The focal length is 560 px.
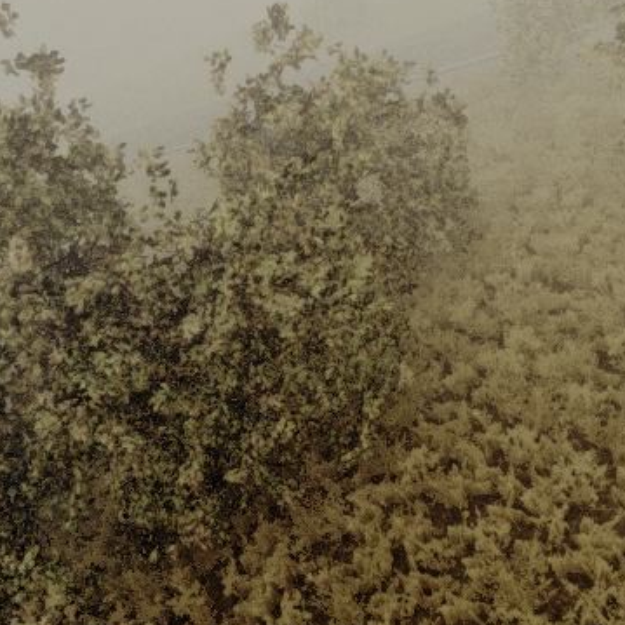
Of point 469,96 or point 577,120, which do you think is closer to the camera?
point 577,120

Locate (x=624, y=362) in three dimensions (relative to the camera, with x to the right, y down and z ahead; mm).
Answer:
(4322, 610, 8331)

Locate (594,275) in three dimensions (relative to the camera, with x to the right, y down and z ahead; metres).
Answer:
(4.48, -0.67, 9.26)

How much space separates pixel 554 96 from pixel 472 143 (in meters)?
2.77

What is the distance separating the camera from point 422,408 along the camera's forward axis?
8828mm

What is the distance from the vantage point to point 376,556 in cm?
712

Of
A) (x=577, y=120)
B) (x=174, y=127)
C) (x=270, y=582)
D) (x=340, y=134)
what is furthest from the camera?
(x=174, y=127)

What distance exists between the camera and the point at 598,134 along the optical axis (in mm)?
13158

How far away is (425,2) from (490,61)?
1462cm

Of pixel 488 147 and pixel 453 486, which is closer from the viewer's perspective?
pixel 453 486

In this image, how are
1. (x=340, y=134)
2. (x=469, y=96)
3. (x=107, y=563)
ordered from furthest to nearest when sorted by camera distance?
(x=469, y=96) → (x=107, y=563) → (x=340, y=134)

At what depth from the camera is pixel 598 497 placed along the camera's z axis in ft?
22.4

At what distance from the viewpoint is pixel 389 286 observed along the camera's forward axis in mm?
8658

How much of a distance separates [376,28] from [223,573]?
28744mm

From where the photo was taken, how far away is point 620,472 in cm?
716

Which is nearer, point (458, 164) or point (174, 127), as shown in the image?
point (458, 164)

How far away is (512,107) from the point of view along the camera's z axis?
16.0 metres

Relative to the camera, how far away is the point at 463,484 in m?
7.80

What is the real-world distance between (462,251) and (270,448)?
5.15m

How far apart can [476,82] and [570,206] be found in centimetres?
809

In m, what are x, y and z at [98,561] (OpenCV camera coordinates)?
(-3.14, 3.52, 8.56)

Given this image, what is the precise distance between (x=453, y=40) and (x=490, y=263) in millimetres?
15853

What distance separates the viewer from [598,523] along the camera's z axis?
7096mm
